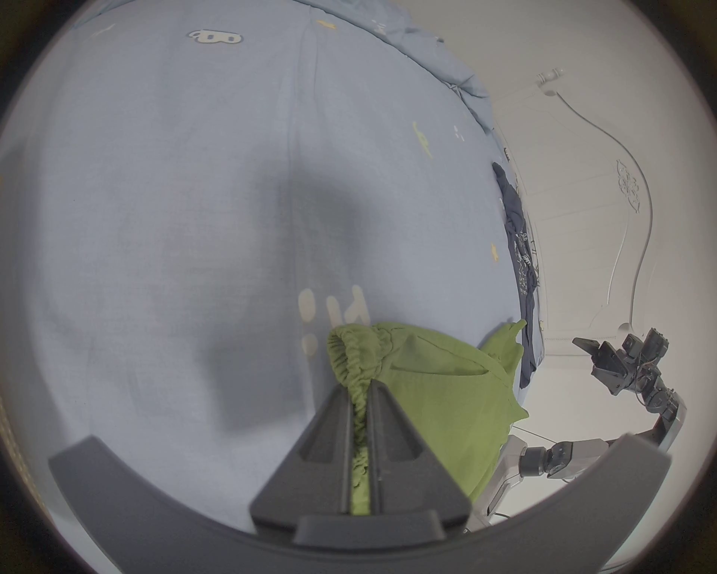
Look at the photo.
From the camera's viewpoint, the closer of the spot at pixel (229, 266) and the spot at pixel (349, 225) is the spot at pixel (229, 266).
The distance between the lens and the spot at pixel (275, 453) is 7.5 cm.
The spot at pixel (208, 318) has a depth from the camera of 6.8 cm.
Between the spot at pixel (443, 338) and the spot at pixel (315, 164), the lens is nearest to the spot at pixel (315, 164).
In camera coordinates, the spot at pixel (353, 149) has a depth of 12.6 cm.
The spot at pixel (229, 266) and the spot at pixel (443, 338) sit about 14.8 cm from each other.
